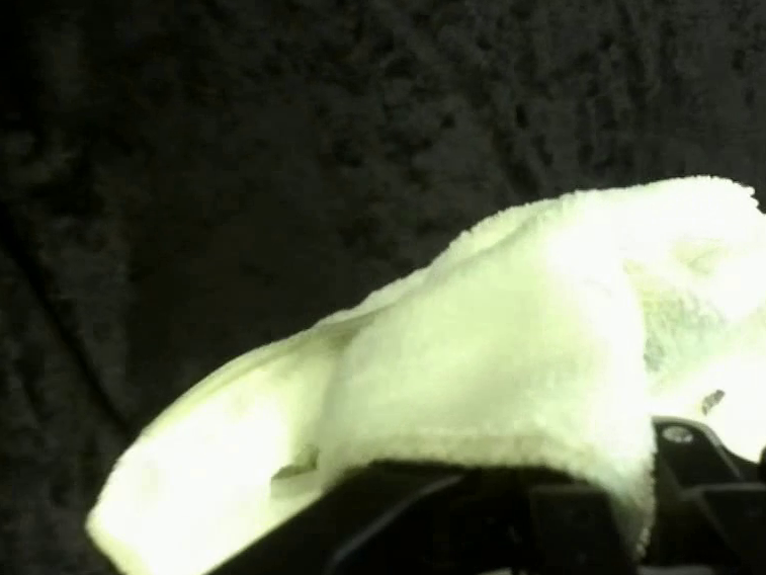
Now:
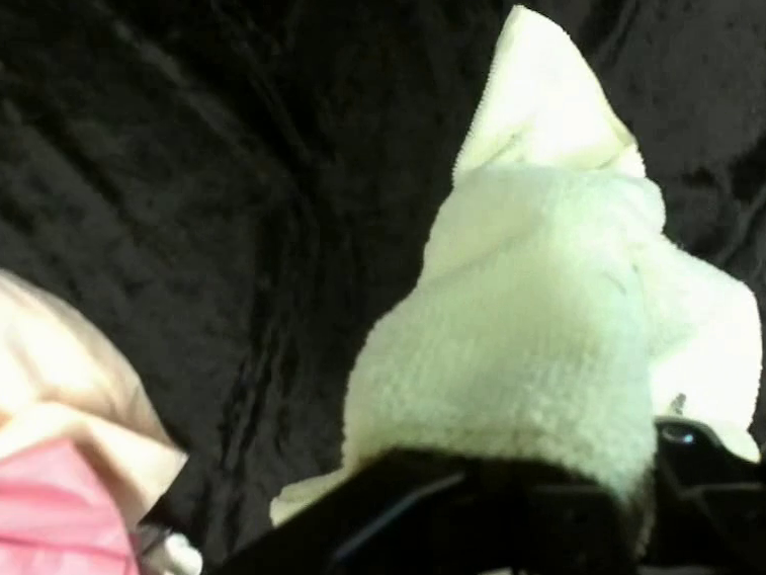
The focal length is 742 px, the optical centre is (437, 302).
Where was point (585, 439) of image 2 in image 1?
moved
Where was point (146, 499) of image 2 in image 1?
out of view
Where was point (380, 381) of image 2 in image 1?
moved
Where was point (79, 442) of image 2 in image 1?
out of view
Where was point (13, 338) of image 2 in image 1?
out of view
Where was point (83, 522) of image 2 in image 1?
out of view
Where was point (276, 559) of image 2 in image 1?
on the gripper
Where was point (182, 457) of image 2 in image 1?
out of view
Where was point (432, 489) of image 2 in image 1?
on the gripper
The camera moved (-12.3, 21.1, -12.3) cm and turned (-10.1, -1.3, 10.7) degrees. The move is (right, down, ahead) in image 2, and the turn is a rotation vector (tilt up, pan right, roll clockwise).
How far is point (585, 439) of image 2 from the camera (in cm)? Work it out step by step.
In image 1: it moved, so can't triangulate
Depth by eye ≈ 12.1 cm
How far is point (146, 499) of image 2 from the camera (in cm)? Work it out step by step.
In image 1: out of view, so can't triangulate
Depth by eye ≈ 32.5 cm
